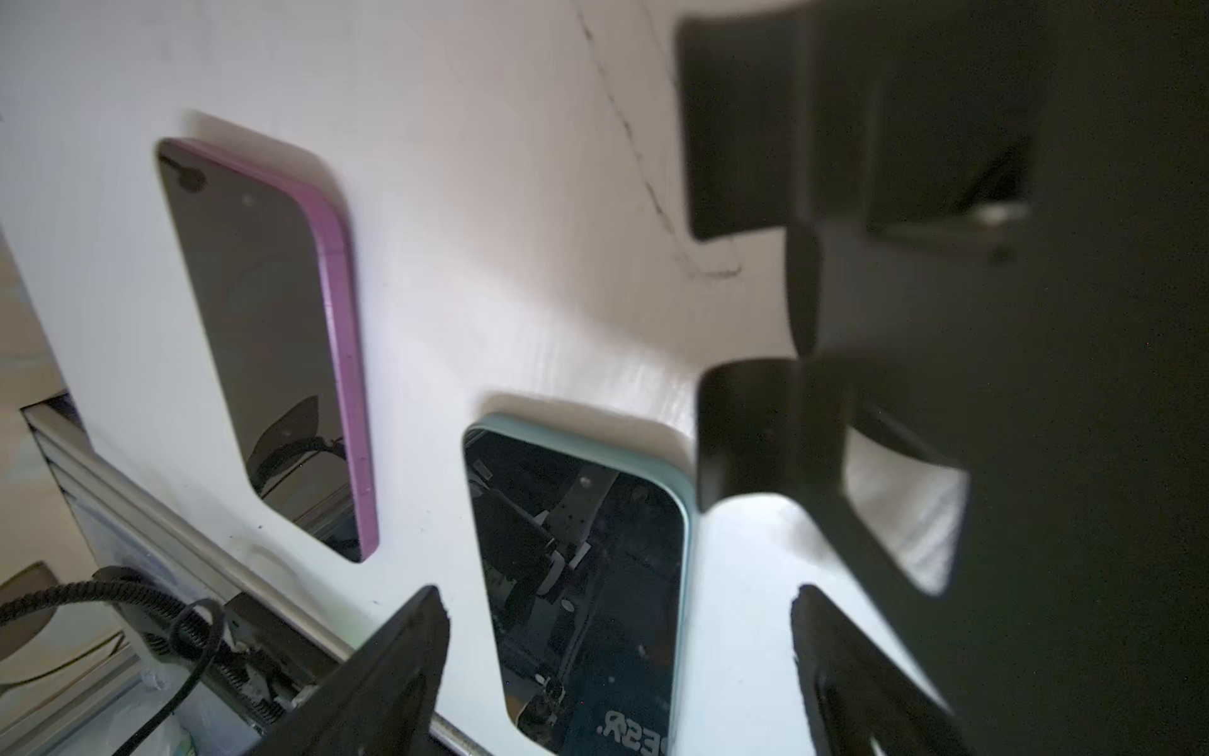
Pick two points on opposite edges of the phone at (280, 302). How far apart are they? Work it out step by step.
Actual size ≈ 14.6 cm
Edges: (239, 159), (355, 560)
Apparent size = √((355 - 239)² + (560 - 159)²) = 417 px
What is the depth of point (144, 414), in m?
0.229
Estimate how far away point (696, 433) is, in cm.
10.5
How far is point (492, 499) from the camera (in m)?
0.131
